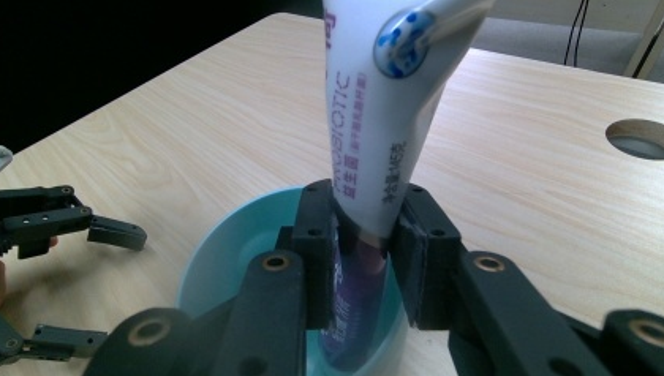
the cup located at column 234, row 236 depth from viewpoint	6.0 inches
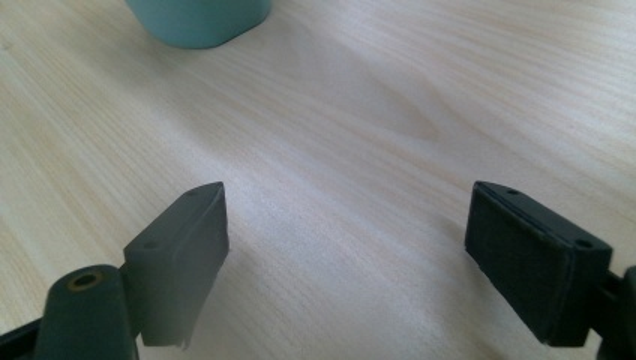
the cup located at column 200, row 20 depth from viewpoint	5.8 inches
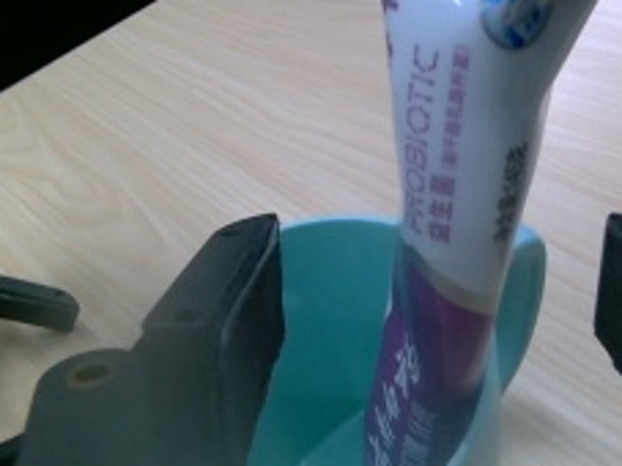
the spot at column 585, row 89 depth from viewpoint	12.5 inches
